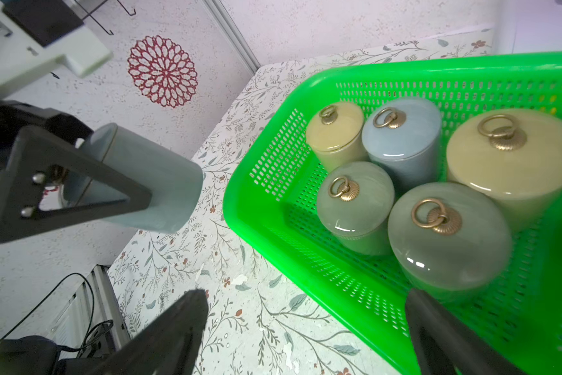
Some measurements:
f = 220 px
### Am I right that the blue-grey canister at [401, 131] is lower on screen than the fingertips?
no

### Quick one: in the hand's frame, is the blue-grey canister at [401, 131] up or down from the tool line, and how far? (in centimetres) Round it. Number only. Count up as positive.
3

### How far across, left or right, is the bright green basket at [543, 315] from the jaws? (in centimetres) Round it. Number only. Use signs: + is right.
19

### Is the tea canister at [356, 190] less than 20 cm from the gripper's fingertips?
yes

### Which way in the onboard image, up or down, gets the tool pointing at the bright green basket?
down

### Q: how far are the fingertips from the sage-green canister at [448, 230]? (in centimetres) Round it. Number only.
12

